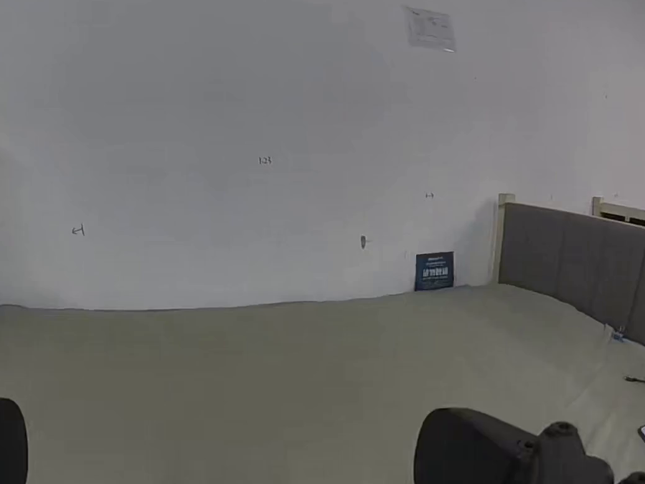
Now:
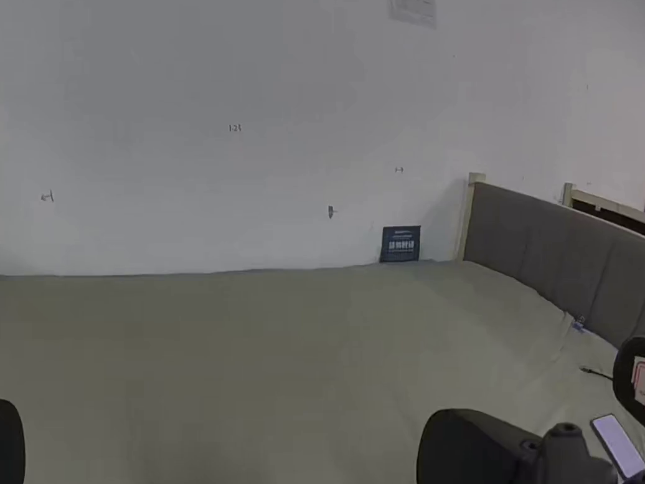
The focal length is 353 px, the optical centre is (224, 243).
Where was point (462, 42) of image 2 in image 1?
[480, 62]
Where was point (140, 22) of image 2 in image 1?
[167, 57]
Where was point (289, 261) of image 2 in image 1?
[321, 292]
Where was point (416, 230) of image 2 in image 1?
[449, 256]
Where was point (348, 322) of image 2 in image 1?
[386, 349]
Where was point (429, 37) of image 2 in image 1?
[448, 60]
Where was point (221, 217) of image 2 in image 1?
[252, 249]
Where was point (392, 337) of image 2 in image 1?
[432, 361]
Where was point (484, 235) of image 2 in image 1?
[516, 253]
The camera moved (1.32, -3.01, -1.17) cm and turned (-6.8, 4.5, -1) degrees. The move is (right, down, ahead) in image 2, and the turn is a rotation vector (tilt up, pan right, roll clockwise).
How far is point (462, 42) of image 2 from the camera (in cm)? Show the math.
In image 1: (480, 62)
Lens distortion: too large to triangulate
Depth by eye ≈ 103.8 cm
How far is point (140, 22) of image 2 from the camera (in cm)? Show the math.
In image 1: (167, 57)
Lens distortion: too large to triangulate
Depth by eye ≈ 96.4 cm
